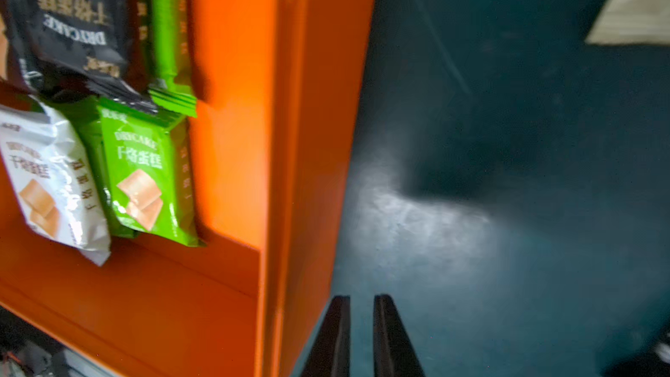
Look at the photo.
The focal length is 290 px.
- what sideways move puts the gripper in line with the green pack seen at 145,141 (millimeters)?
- 105 millimeters to the left.
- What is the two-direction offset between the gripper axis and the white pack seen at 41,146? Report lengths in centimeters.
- Move the gripper 15 centimeters to the left and 3 centimeters up.
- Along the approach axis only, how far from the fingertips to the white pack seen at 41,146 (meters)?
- It's 0.06 meters.
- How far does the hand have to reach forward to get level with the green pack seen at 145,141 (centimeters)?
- Close to 7 centimeters.
